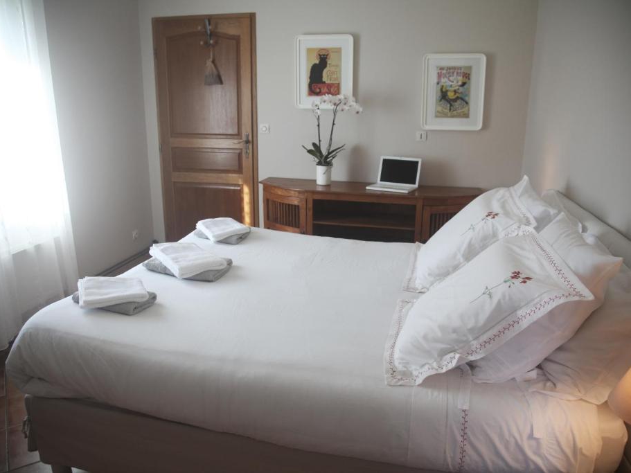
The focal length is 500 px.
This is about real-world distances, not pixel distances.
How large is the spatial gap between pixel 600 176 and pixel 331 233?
7.76 ft

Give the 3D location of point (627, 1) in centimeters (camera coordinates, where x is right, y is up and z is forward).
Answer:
(125, 94, 198)

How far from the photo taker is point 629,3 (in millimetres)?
1963

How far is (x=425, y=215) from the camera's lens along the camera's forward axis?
3.72 metres

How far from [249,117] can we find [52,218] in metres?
1.80

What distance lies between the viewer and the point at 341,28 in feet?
13.0

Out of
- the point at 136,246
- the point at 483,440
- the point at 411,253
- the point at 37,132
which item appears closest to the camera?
the point at 483,440

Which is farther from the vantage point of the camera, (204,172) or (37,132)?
(204,172)

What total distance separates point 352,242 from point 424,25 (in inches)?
80.3

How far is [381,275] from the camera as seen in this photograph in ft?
7.55

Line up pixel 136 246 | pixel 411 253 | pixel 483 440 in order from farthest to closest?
pixel 136 246 → pixel 411 253 → pixel 483 440

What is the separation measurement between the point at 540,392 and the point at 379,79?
3.09 meters

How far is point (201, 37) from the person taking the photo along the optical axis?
4.24 metres

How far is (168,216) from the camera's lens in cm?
469

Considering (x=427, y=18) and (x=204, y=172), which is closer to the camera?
(x=427, y=18)

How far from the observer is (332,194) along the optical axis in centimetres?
386

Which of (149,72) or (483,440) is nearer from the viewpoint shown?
(483,440)

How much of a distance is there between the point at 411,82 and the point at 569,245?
2.64 metres

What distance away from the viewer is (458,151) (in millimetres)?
4003

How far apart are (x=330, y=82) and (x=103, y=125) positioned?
1.81 m

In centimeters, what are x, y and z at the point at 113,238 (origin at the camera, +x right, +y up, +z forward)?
(-166, -2, 415)

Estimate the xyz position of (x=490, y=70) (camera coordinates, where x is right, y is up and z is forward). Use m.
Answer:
(1.34, 1.27, 3.81)

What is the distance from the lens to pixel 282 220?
4.14 m
